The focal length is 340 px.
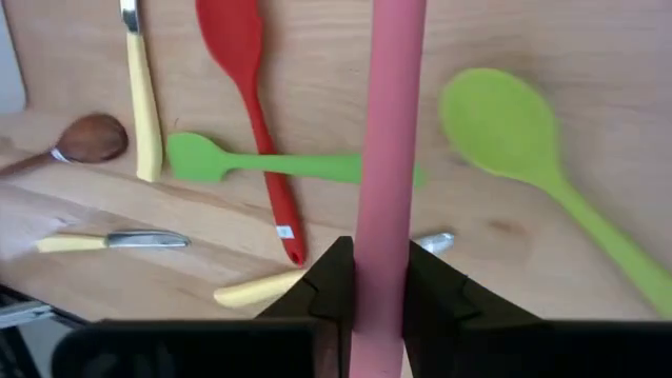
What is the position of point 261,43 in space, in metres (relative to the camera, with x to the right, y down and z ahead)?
(-0.044, -0.086, 0.202)

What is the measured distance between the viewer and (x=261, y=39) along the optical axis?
7.90 inches

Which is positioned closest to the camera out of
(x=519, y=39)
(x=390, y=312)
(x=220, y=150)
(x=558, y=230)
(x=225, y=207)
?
(x=390, y=312)

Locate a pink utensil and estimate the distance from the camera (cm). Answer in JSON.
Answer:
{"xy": [388, 137], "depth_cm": 8.4}

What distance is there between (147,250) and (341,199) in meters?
0.221

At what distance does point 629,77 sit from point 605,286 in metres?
0.117

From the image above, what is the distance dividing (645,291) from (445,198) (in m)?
0.114

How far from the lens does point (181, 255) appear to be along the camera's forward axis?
320 mm

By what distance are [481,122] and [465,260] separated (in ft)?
0.303

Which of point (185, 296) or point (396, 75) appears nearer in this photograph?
point (396, 75)

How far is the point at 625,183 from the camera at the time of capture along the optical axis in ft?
0.564

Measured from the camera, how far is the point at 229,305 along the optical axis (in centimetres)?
31.0

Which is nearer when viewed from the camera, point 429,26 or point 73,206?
point 429,26

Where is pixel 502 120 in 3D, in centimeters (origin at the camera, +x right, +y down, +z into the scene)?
(8.4, -3.5, 17.2)

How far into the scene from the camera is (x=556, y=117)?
0.172 m

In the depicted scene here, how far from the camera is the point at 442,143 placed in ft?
0.648

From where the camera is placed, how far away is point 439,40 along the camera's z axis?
17.8 centimetres

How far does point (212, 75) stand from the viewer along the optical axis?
235 mm
